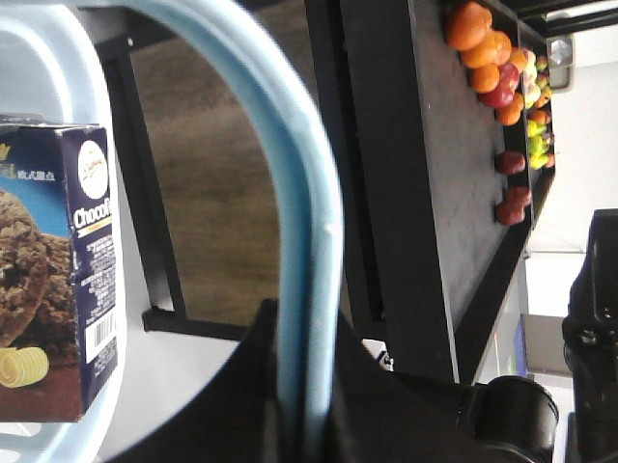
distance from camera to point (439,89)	40.3 inches
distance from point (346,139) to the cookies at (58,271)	25.1 inches
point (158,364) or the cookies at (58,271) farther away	Point (158,364)
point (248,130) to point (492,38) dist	25.8 inches
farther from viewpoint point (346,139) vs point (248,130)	Point (248,130)
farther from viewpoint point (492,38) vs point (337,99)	Point (492,38)
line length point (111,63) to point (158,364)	29.8 inches
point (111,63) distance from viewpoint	42.4 inches
